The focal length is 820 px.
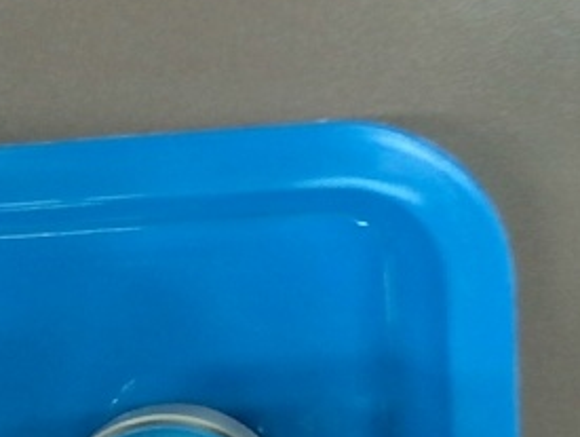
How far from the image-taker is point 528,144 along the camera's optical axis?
0.203 m

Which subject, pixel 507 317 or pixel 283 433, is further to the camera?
pixel 283 433

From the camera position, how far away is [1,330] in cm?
20.9

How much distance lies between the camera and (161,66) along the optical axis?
20.0 centimetres

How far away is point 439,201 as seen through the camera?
0.172 m

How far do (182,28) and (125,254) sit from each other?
5.8cm

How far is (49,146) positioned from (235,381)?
0.079 meters

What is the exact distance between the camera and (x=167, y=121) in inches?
7.96

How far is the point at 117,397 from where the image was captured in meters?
0.212

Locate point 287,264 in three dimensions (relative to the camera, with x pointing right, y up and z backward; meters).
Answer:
(-0.001, -0.012, -0.205)

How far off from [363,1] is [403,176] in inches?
2.04

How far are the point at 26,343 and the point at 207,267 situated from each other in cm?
5.2

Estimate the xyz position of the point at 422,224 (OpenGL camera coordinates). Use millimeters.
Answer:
(28, -1, -174)

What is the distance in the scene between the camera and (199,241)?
0.672ft

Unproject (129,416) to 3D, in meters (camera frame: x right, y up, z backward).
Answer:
(-0.040, -0.050, -0.204)

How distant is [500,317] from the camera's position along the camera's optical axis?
0.580 feet

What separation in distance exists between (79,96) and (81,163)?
0.125ft

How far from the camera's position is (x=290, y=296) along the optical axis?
0.207 m

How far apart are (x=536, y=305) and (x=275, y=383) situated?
6.9 cm

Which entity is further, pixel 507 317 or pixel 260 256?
pixel 260 256

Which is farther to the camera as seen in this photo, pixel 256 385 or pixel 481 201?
pixel 256 385
